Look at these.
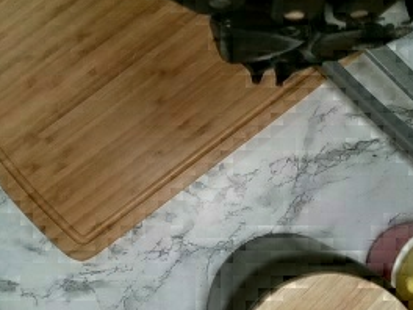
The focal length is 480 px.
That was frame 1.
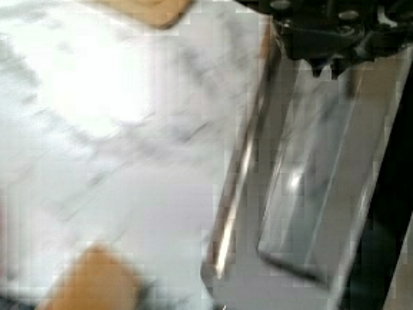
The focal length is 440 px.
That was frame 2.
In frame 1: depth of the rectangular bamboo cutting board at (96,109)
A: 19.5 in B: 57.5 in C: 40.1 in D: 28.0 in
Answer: A: 19.5 in
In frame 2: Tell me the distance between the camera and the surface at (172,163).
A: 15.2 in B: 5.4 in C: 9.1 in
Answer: A: 15.2 in
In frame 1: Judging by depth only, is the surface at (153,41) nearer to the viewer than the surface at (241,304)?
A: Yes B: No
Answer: B: No
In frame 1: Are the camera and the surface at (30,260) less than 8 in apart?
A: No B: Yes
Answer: A: No
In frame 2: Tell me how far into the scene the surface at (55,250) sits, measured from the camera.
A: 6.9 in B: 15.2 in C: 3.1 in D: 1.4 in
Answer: B: 15.2 in
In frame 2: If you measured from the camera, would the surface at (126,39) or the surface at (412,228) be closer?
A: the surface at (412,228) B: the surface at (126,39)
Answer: A: the surface at (412,228)
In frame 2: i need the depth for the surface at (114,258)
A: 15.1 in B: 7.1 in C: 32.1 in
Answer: A: 15.1 in
